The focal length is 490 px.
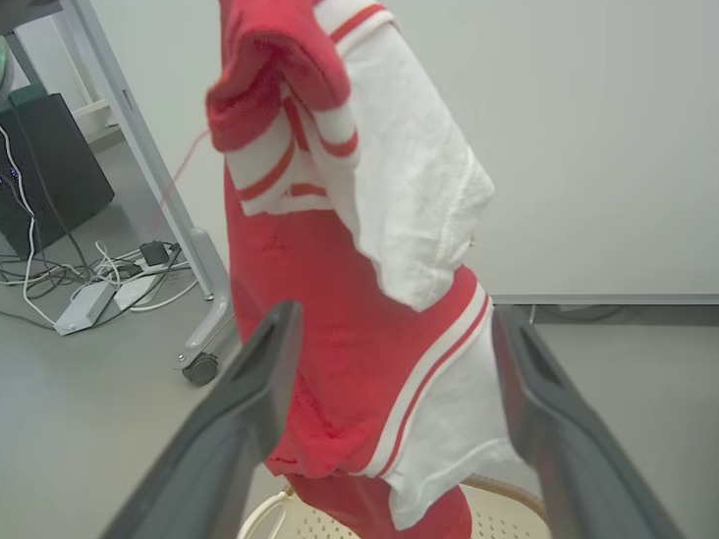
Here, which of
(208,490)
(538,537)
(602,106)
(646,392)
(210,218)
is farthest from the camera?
(210,218)

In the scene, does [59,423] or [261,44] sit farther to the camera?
[59,423]

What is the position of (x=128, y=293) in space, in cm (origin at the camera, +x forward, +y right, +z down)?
(131.4, -61.0, 6.4)

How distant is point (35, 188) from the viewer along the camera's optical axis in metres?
1.755

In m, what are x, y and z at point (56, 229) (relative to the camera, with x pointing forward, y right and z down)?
(1.864, -1.122, -0.148)

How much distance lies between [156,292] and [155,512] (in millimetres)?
1347

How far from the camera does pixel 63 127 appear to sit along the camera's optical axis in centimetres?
196.0

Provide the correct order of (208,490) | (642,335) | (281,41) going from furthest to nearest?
(642,335) → (281,41) → (208,490)

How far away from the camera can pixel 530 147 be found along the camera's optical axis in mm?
659

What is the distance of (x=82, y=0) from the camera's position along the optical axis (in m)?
0.765

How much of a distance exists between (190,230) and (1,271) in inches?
45.19

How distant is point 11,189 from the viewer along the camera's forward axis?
5.478 ft

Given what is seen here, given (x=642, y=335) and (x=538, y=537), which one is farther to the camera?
(x=642, y=335)

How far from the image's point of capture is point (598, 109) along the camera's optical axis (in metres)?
0.602

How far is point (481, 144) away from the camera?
26.69 inches

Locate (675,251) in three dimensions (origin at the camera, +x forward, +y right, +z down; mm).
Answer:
(669, 465, -27)

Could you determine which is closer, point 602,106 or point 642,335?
point 602,106

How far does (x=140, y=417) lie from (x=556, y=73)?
2.919ft

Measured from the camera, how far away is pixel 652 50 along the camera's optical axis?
1.794 feet

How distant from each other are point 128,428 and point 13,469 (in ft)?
0.704

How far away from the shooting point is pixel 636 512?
0.195ft

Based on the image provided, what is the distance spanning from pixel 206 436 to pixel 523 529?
1.519 ft

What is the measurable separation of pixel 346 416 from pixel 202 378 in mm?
810
